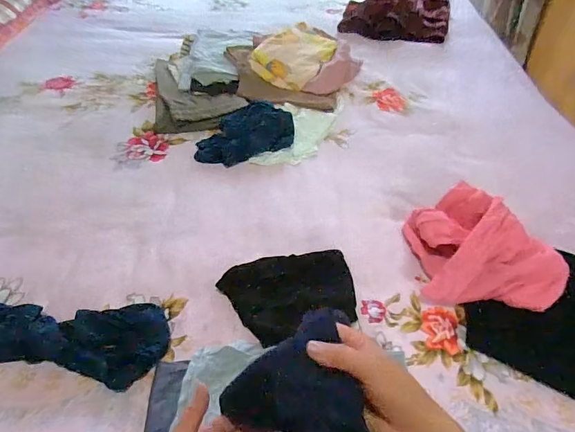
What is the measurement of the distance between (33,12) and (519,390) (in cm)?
184.8

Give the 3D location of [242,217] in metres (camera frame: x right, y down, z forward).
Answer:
(-0.090, 0.002, 0.802)

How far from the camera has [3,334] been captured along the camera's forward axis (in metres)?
0.63

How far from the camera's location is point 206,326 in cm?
65.8

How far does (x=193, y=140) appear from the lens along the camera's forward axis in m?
0.99

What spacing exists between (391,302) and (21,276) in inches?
26.22

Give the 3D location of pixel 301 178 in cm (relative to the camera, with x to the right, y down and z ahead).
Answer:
(3.2, -8.4, 89.5)

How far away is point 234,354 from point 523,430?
422mm

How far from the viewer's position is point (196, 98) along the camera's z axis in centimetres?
107.3

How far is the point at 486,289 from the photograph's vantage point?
2.172 feet

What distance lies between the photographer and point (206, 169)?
3.071 feet

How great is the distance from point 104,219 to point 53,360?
0.935ft

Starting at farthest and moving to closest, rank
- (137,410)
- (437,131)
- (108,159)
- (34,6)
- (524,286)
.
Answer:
1. (34,6)
2. (437,131)
3. (108,159)
4. (524,286)
5. (137,410)

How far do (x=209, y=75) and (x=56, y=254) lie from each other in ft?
2.06

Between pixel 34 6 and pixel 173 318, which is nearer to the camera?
pixel 173 318

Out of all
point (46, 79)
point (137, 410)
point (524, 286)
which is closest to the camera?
point (137, 410)

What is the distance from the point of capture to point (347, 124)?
3.352 ft

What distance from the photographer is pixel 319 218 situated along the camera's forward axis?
31.16 inches

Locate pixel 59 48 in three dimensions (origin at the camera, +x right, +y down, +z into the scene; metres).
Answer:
(-0.750, -0.549, 1.302)

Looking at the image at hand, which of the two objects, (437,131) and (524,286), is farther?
(437,131)

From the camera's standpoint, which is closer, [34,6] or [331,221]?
[331,221]

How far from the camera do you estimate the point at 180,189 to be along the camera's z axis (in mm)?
878

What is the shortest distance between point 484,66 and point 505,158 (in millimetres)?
519
